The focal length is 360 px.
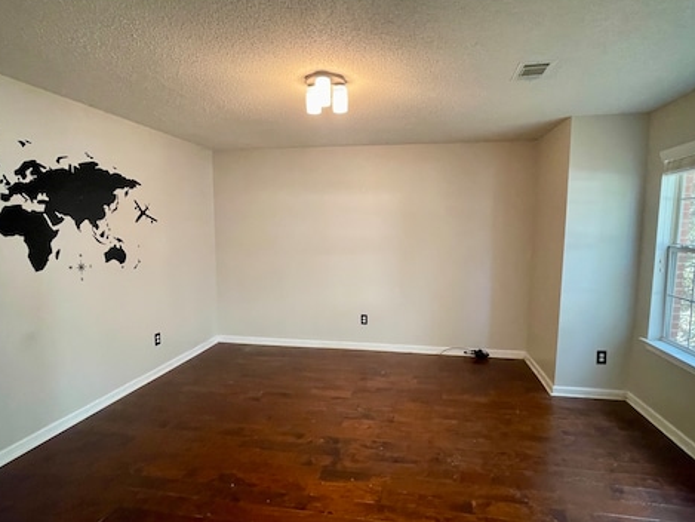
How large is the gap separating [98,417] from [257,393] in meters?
1.18

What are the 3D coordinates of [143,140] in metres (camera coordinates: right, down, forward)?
(-1.83, -1.09, 3.34)

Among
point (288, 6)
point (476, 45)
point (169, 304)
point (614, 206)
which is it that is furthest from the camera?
point (169, 304)

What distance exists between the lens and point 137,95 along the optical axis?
254cm

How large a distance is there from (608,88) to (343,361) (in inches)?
128

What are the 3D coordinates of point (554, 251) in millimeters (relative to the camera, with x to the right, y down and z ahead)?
(1872, -86, 3225)

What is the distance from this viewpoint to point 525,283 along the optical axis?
391 centimetres

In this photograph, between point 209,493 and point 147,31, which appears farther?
point 209,493

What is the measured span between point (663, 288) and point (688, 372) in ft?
2.16

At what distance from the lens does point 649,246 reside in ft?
9.13

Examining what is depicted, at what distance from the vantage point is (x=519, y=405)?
9.72ft

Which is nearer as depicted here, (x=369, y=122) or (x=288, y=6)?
(x=288, y=6)

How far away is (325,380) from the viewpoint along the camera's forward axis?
3.49m

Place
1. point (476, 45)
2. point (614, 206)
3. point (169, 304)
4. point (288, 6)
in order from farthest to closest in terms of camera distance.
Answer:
point (169, 304) → point (614, 206) → point (476, 45) → point (288, 6)

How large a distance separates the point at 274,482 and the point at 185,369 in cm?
208

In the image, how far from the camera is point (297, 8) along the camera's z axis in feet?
4.86

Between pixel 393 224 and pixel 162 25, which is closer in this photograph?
pixel 162 25

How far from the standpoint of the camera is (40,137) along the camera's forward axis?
2.48 metres

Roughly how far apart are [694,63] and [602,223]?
1.29m

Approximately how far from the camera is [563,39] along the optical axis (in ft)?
5.53

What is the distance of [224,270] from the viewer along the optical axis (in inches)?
180

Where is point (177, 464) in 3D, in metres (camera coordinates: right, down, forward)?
(-1.04, 1.26, 2.27)

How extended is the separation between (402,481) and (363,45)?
2362 millimetres
